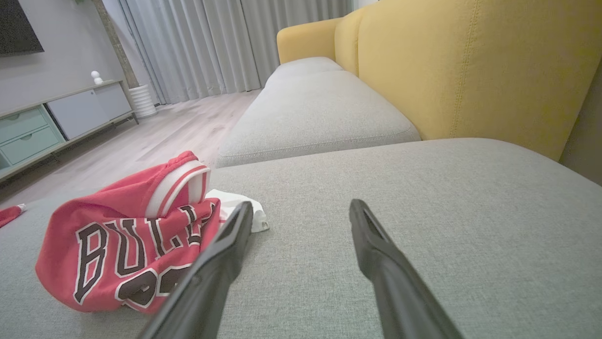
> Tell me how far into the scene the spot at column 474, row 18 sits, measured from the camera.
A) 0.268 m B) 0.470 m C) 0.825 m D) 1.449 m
B
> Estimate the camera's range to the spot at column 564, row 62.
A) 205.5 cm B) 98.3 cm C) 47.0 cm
C
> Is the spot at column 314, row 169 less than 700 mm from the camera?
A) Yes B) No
A
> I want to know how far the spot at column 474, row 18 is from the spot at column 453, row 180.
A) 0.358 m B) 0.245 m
A
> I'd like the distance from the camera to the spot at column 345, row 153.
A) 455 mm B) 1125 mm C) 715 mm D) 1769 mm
A
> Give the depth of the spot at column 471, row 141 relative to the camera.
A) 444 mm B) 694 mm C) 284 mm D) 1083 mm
A
